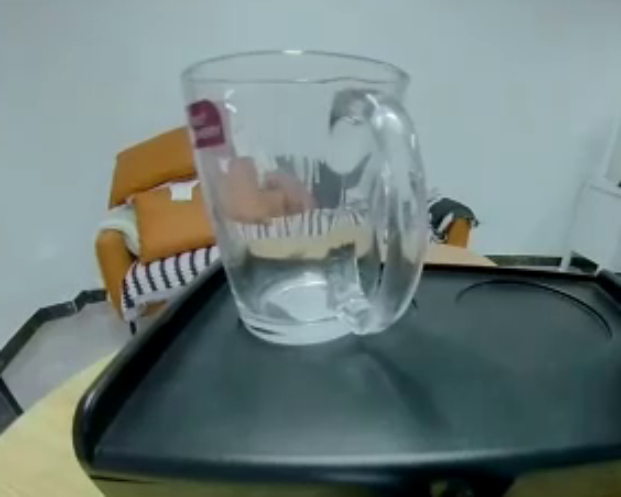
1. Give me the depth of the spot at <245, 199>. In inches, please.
4.4
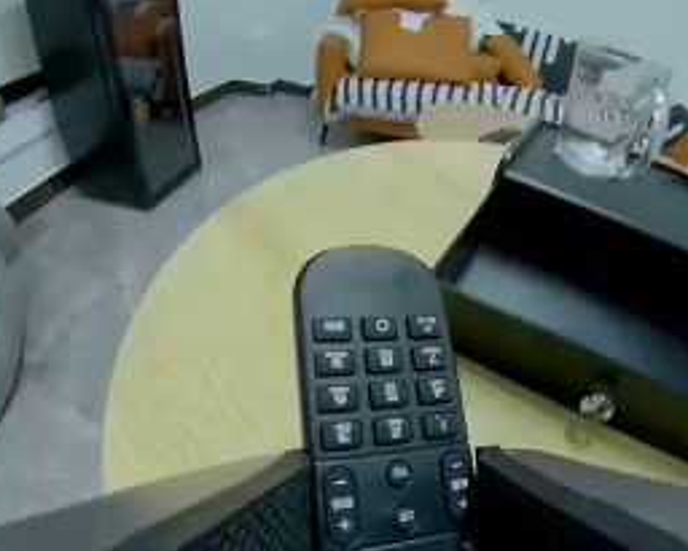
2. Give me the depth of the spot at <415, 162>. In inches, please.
17.4
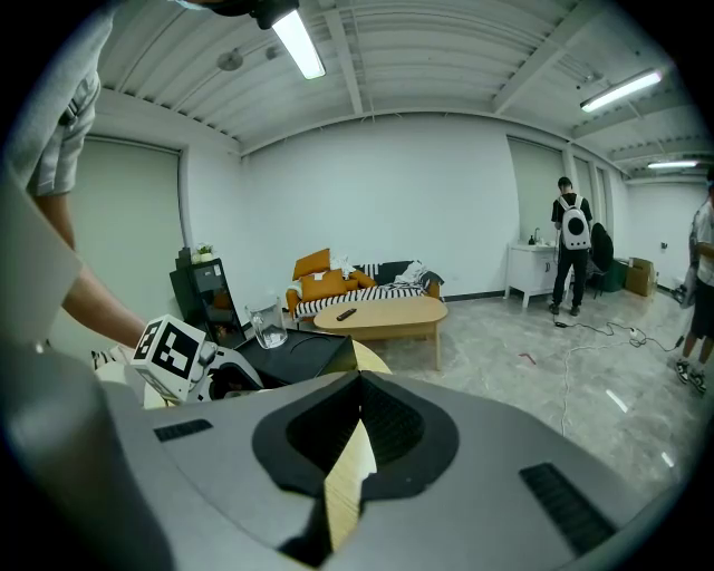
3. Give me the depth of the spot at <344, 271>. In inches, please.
87.7
